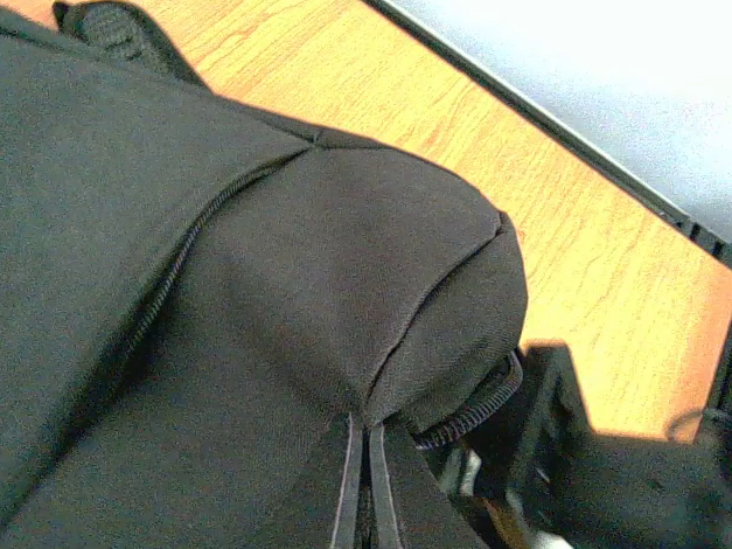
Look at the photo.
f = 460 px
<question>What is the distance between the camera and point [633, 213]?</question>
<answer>about 436 millimetres</answer>
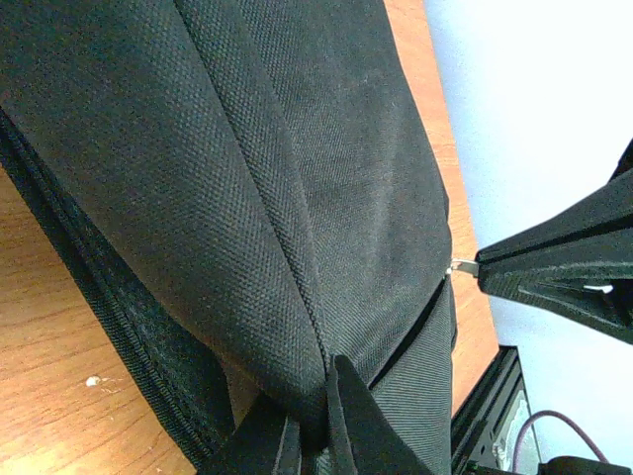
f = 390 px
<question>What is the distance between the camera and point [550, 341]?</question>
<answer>about 626 millimetres</answer>
